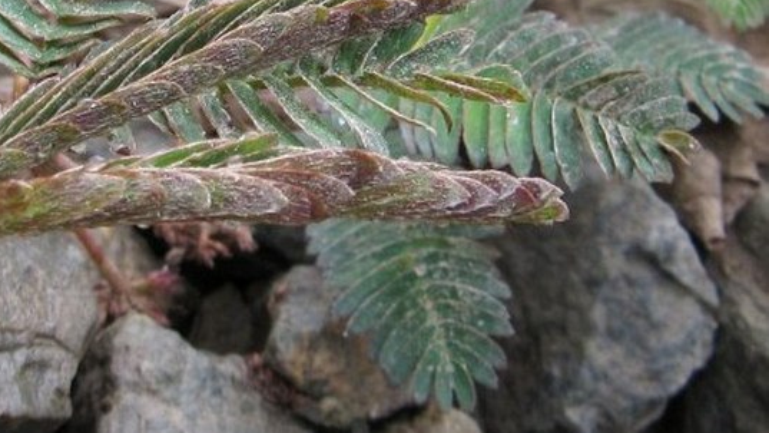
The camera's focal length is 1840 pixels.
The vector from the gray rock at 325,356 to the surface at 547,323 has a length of 0.018 meters.
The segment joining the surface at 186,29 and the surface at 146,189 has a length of 0.012 meters.
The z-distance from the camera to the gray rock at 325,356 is 0.123 meters.
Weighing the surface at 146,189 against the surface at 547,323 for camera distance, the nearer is the surface at 146,189.
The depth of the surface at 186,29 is 0.099 meters.
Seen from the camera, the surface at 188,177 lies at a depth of 0.092 meters.
